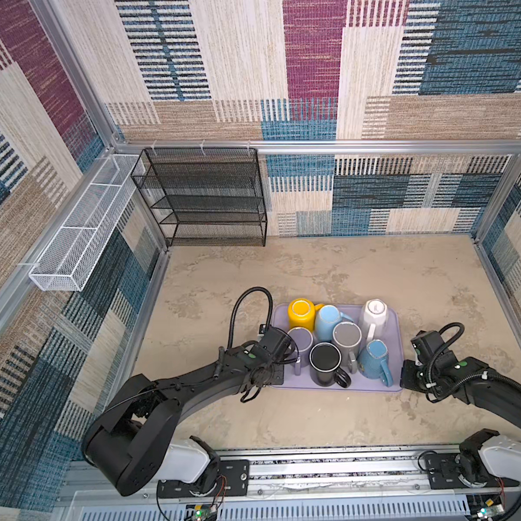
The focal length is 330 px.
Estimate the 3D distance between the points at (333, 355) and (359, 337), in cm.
8.1
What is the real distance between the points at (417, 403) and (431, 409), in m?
0.037
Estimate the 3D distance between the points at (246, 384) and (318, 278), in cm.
54.8
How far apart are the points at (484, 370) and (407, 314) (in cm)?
41.9
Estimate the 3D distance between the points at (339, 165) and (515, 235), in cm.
60.8
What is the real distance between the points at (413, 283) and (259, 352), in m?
0.621
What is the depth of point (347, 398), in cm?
86.6
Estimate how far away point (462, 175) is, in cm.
107.9
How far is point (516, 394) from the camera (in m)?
0.535
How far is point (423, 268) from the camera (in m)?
1.126
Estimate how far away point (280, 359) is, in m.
0.738
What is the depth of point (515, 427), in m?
0.536
